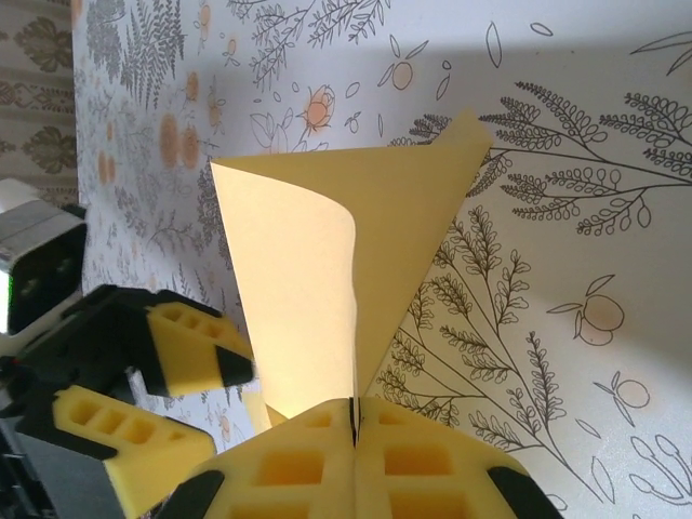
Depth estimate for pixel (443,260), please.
141 mm
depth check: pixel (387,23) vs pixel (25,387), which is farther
Pixel (25,387)
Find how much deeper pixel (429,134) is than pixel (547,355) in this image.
23 mm
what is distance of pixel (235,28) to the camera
230 mm
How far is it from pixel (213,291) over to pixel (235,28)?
159 mm
